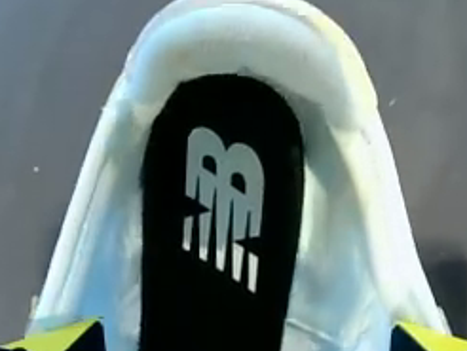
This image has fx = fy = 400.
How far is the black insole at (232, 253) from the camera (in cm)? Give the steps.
Real span ≈ 5.7 cm
Endpoints: (143, 249), (297, 256)
Span in pixels = sqrt((297 - 143)^2 + (256 - 249)^2) = 154 px
Depth = focal length * real span / span in pixels = 400 * 5.7 / 154 = 14.8 cm
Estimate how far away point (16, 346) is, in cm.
7.3
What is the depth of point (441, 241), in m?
0.190
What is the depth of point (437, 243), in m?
0.190
